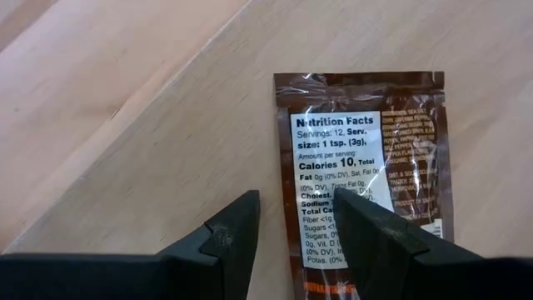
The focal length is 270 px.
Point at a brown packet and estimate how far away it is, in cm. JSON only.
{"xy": [363, 125], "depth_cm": 10.7}
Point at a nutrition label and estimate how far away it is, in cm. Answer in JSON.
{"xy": [337, 142], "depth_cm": 10.5}
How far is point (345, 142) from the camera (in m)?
0.105
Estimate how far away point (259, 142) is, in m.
0.104
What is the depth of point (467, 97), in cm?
11.5
